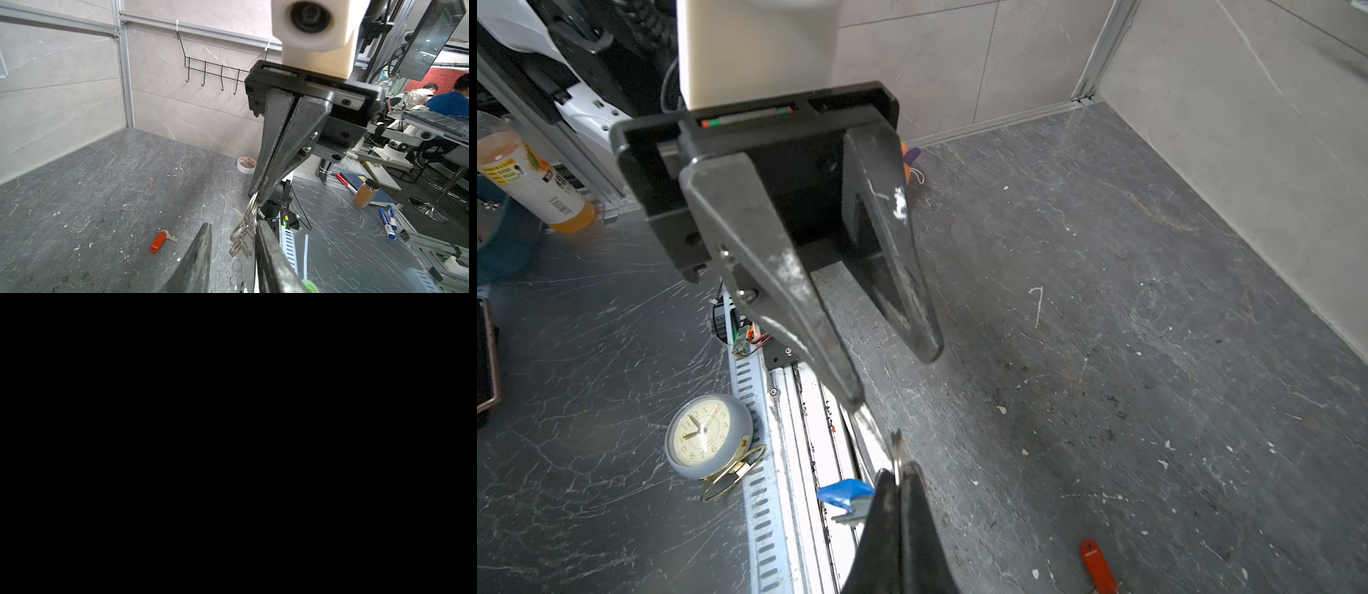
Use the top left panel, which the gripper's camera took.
| estimated 3D distance, the red-tagged key located at (158, 242) to the tape roll located at (246, 165) | 42.8 centimetres |
| camera range to the tape roll located at (246, 165) | 73.4 centimetres |
| the red-tagged key located at (158, 242) vs point (341, 58) nearer | point (341, 58) |
| shallower of point (200, 262) and point (168, 268) | point (200, 262) |
| range to point (149, 195) | 52.0 centimetres |
| point (427, 134) z distance from camera | 55.5 centimetres |
